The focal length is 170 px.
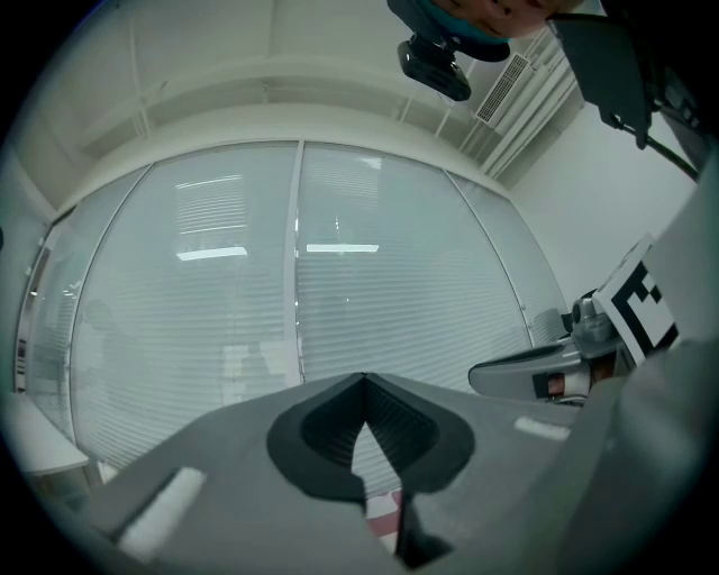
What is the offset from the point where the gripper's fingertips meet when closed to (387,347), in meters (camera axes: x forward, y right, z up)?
(0.355, 0.068, -0.118)

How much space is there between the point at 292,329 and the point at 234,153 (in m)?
1.010

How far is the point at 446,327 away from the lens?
1.775 ft

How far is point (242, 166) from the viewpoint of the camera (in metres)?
0.613

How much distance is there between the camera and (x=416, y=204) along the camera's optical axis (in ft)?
2.556

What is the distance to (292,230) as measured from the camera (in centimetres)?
53.3

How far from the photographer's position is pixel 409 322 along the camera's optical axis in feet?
1.686

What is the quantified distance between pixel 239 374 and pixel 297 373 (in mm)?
146

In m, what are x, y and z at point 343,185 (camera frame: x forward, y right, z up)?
(0.704, -0.078, 0.467)

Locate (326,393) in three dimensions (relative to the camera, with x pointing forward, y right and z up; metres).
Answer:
(0.078, -0.017, -0.054)

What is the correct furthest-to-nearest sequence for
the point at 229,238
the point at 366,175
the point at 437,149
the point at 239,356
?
the point at 437,149 > the point at 366,175 > the point at 229,238 > the point at 239,356

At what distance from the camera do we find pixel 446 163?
1.196m

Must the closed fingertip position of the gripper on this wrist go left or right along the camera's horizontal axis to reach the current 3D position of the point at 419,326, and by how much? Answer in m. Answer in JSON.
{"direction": "right", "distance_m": 0.182}

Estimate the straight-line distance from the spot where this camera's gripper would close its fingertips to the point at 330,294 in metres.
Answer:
0.390

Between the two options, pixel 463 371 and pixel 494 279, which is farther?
pixel 494 279

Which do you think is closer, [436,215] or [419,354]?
[419,354]

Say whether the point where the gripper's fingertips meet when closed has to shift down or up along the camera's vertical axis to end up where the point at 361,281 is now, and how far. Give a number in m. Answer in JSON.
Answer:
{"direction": "up", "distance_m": 0.074}

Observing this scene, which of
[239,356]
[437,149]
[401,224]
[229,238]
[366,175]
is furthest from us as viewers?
[437,149]

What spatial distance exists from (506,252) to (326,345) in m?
1.163

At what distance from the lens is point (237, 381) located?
0.328 meters

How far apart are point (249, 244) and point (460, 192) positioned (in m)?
1.296

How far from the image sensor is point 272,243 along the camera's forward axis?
0.499 meters

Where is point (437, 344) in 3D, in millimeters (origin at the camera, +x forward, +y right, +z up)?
(508, 251, -184)

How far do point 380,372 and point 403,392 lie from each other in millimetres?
395

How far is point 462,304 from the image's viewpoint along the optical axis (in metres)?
0.598

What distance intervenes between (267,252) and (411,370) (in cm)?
56.1

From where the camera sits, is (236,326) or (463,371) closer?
(236,326)
